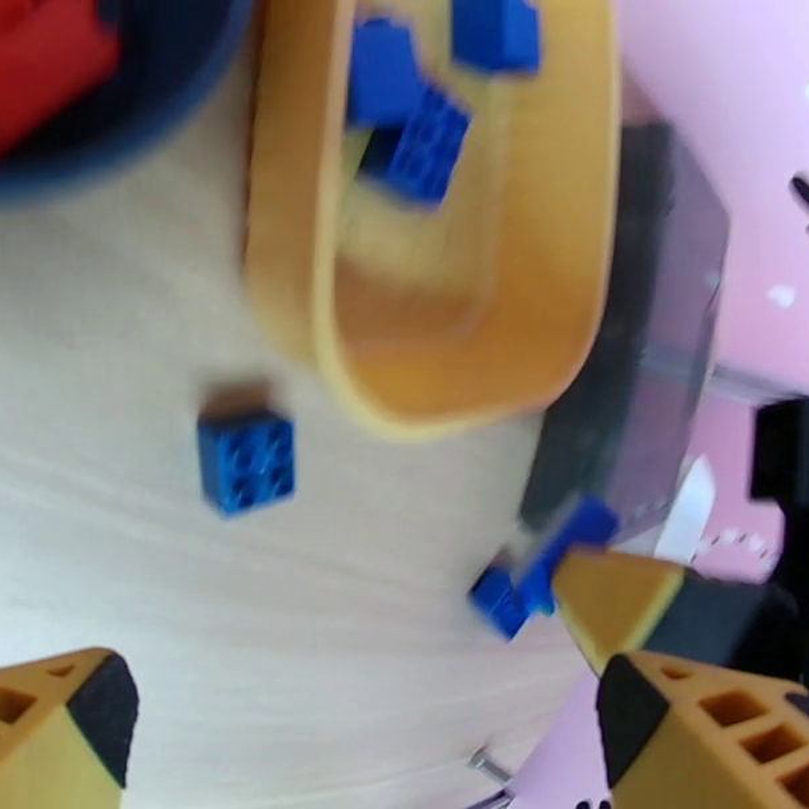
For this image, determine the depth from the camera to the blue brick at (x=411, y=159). 7.9in
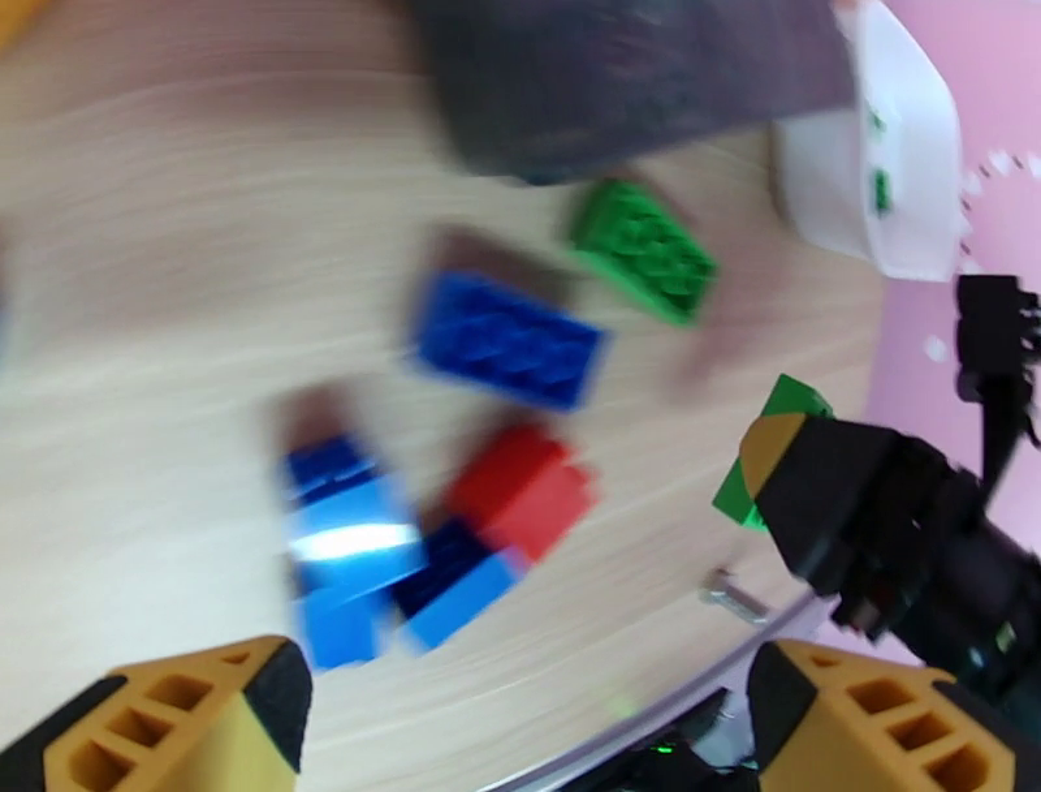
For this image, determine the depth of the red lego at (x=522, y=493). 7.2in
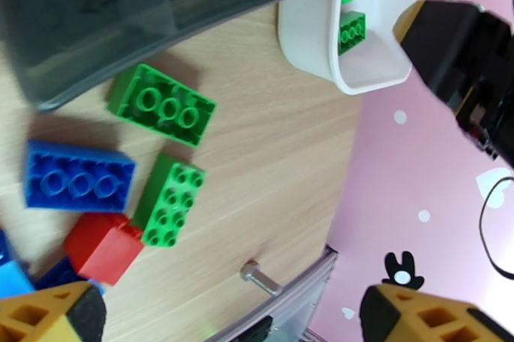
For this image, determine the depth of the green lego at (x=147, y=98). 6.8in
